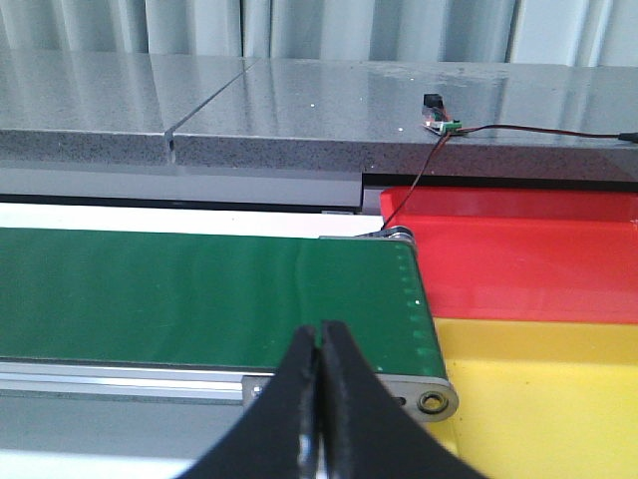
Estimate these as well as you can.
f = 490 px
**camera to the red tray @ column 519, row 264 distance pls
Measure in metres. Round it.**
Around 0.50 m

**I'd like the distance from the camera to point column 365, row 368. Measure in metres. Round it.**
Around 0.09 m

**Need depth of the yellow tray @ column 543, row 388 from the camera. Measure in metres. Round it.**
Around 0.35 m

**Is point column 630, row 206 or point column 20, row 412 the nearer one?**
Point column 20, row 412

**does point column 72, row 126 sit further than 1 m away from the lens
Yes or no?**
No

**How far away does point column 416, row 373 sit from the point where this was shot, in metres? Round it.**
Around 0.26 m

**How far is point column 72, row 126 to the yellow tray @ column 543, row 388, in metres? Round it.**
Around 0.55 m

